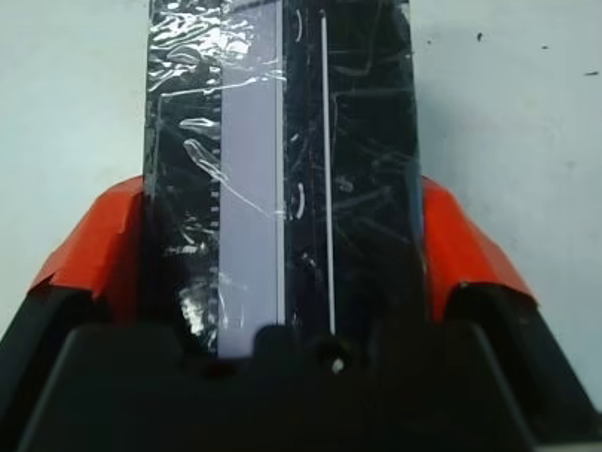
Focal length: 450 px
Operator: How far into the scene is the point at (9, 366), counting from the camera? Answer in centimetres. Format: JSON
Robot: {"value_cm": 6.4}
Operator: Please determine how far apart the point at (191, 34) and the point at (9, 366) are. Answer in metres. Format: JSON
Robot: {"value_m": 0.083}
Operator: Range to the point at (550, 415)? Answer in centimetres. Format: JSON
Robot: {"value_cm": 6.2}
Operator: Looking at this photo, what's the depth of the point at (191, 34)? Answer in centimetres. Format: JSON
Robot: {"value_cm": 10.9}
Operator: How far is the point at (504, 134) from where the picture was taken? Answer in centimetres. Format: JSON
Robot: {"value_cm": 15.5}
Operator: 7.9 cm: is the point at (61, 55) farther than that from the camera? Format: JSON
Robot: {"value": true}
